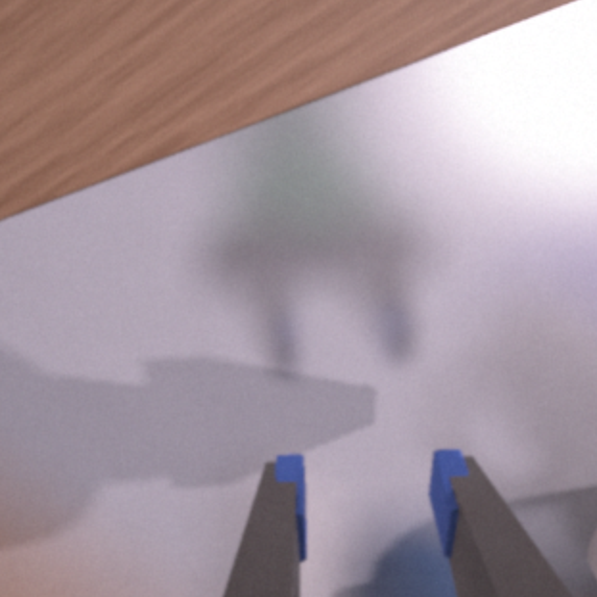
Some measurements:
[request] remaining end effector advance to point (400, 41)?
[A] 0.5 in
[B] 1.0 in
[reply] B
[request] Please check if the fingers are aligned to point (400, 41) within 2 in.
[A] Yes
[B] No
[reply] B
